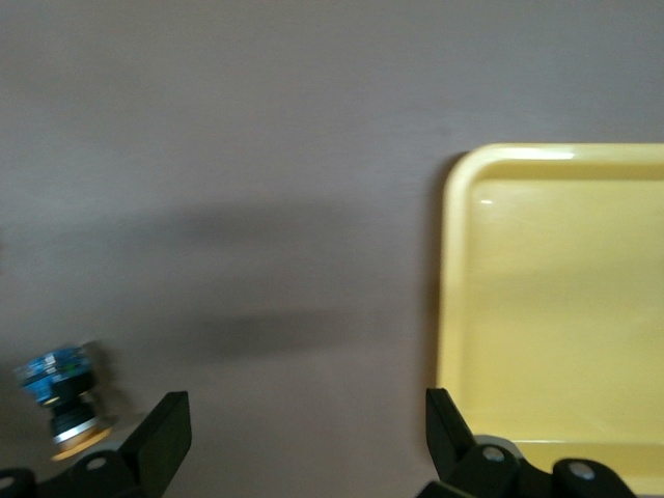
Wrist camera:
Would you say the yellow-capped button at pixel (x=61, y=403) lies more than 61 cm from where the camera is? (yes/no) No.
What's the camera depth reading for the yellow tray at pixel (x=560, y=312)? Use cm. 31.5
What distance separates point (x=509, y=460) from the camera? Use cm. 10.1
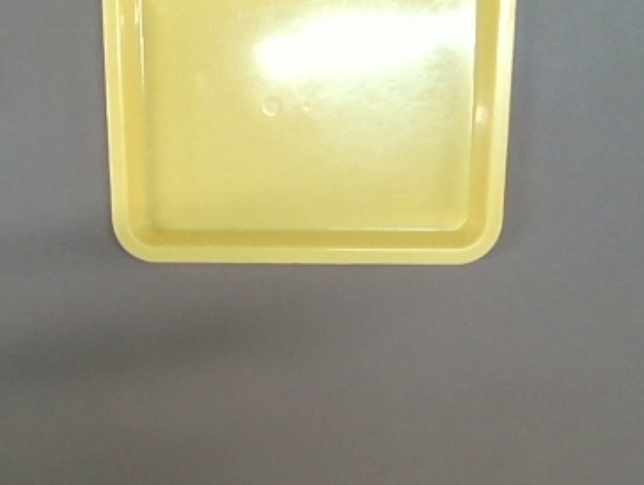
Would you say the yellow tray at pixel (x=309, y=100) lies more than 77 cm from where the camera is? (yes/no) No.
What's the camera depth reading for point (x=337, y=66)? Use cm. 58.5
What distance separates point (x=611, y=86) from the camera? Use cm. 59.1
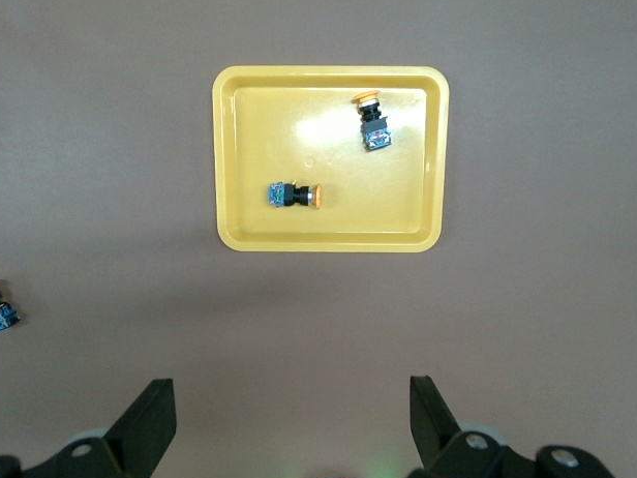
Would you say point (x=251, y=22) lies more than 35 cm from where the camera is? (yes/no) Yes.
What's the camera depth reading for the yellow tray at pixel (x=327, y=242)? Use cm. 60.0
What distance separates point (x=272, y=211) from the camera? Use cm. 61.6
